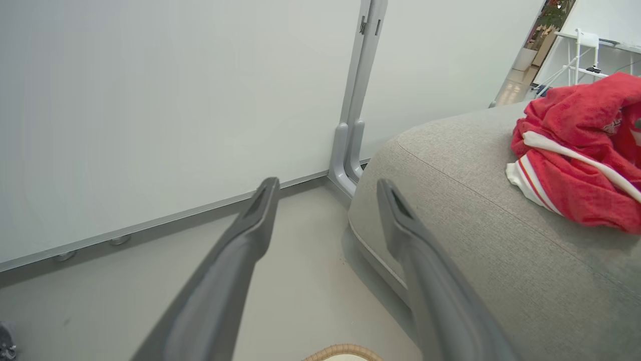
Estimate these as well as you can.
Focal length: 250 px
- Which of the two, the seat at <476, 226> or the grey post at <358, 100>, is further from the camera?
= grey post
- Which of the two, point <169, 54> or the clothing at <576, 151>, is further from the camera?
= point <169, 54>
- Which of the two, point <580, 62> or point <76, 282>, is further from the camera?
= point <580, 62>
- Which of the two, point <568, 332> or point <504, 151>, is further from the camera?
= point <504, 151>
- Compute the depth of point <577, 275> in camera coordinates. (Unit: centimetres) Roughly is fine. Just the number.
= 26
